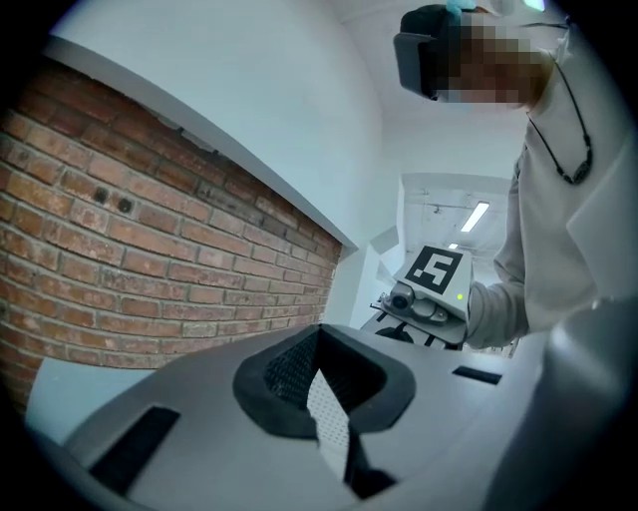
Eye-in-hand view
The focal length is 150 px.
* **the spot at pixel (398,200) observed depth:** 0.997 m
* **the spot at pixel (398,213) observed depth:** 1.005 m
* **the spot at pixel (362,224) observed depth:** 1.019 m
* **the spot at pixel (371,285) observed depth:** 1.235 m
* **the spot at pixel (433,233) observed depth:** 3.857 m
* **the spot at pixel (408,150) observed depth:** 1.145 m
